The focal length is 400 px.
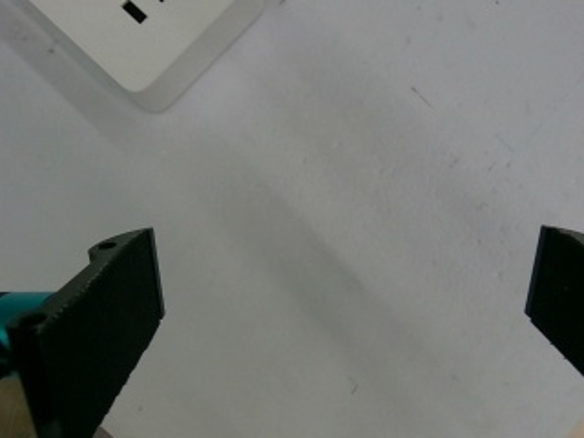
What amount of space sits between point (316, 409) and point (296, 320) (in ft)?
0.151

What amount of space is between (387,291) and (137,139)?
0.151 metres

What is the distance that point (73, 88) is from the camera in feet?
0.680

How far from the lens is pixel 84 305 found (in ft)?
0.226

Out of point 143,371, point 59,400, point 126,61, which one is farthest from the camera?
point 143,371

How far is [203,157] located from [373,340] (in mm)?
128

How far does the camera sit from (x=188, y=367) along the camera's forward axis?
20.0cm

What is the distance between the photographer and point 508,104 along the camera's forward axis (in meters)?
0.211

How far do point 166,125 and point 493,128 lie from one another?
173mm

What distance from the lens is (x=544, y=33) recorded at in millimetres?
214

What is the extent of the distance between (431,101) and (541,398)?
0.166 metres

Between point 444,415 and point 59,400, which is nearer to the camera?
point 59,400

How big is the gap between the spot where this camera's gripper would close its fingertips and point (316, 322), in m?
0.101

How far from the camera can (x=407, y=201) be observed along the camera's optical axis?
0.207 metres

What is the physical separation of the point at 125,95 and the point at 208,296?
4.44 inches

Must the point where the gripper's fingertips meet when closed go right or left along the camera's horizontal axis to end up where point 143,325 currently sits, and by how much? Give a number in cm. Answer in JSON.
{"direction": "left", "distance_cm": 4.6}

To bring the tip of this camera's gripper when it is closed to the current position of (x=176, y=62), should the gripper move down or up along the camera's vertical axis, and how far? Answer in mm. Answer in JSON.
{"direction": "up", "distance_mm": 78}

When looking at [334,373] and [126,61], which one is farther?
[334,373]

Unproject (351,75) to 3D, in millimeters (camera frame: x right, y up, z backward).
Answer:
(32, 76, -210)

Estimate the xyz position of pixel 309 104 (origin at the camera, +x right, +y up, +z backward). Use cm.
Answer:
(0.9, 6.0, -20.9)

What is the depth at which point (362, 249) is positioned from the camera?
205mm

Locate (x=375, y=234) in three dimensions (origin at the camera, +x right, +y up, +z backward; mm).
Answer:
(43, -8, -205)

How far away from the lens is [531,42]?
0.700 ft

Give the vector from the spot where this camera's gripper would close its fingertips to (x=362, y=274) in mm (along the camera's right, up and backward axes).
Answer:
(25, -22, -92)

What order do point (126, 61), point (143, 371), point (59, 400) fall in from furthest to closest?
point (143, 371), point (126, 61), point (59, 400)

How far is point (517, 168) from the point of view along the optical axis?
8.22 inches

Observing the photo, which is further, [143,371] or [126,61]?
[143,371]
